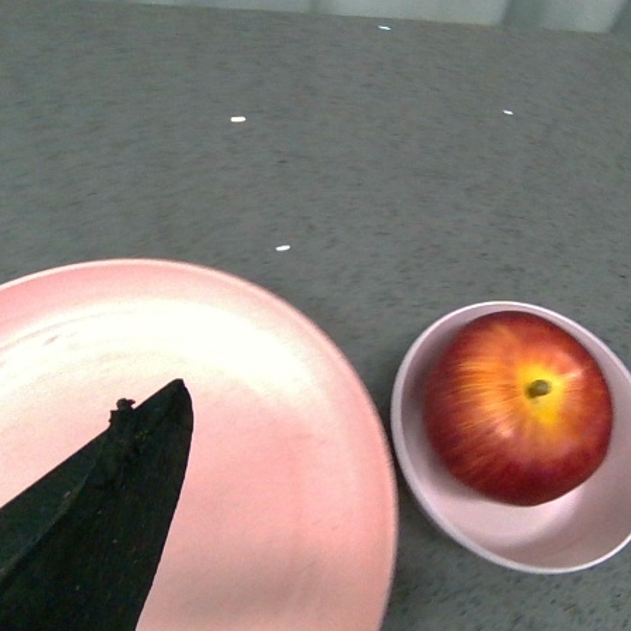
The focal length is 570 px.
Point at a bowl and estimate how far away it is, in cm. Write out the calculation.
Position in the image: (571, 532)
Opposite edges: (421, 335), (627, 542)
Size in the image = sqrt((627 - 421)^2 + (542 - 335)^2) = 292 px
Physical size ≈ 11.7 cm
Depth = focal length * physical size / size in the image = 570 * 11.7 / 292 = 22.8 cm
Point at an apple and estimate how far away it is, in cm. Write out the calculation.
Position in the image: (517, 418)
Opposite edges: (442, 355), (597, 467)
Size in the image = sqrt((597 - 442)^2 + (467 - 355)^2) = 191 px
Physical size ≈ 7.3 cm
Depth = focal length * physical size / size in the image = 570 * 7.3 / 191 = 21.8 cm
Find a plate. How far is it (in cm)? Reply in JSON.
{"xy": [281, 539], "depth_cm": 23.6}
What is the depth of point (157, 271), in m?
0.266
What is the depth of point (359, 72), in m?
0.420
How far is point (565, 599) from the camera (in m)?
0.253
